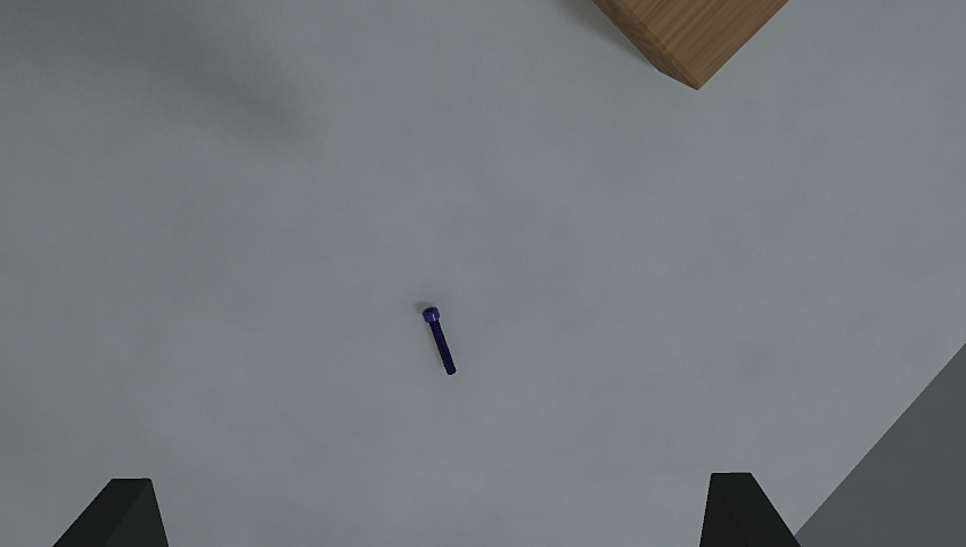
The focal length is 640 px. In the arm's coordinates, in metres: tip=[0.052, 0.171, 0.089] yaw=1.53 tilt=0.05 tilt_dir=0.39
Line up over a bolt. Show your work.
Bolt: at (439, 336)
Spot straight below the gripper: (449, 252)
Gap right in the image ≈ -0.005 m
Gap up in the image ≈ -0.033 m
Image right, in the arm's axes = (cos(yaw), sin(yaw)) = (cos(1.53), sin(1.53)) = (0.041, 0.999)
Image up, in the arm's axes = (-sin(yaw), cos(yaw)) = (-0.999, 0.041)
Move = gap right × image right + gap up × image up = -0.005 × (0.041, 0.999) + (-0.033) × (-0.999, 0.041) = (0.033, -0.006) m
Goal = tip + move = (0.052, 0.171) + (0.033, -0.006) = (0.085, 0.165) m
Length of the move = √(0.033² + (-0.006)²) = 0.034 m
Already lined up (within 0.02 m)? 0.034 ≥ 0.02, so no
